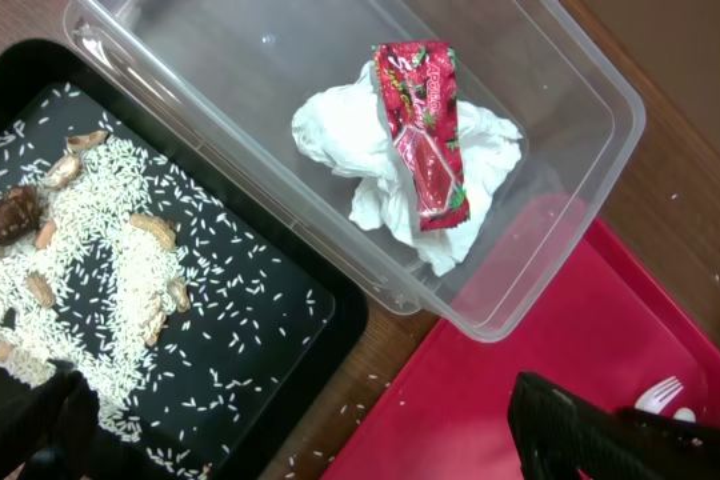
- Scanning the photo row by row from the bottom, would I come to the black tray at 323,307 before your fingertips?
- no
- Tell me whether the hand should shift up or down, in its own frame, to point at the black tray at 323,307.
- down
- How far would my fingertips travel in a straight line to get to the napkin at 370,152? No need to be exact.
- roughly 216 mm
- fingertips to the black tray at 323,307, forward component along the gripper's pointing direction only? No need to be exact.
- roughly 196 mm
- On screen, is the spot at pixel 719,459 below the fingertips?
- yes
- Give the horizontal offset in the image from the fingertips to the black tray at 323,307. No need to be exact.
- right: 15 mm
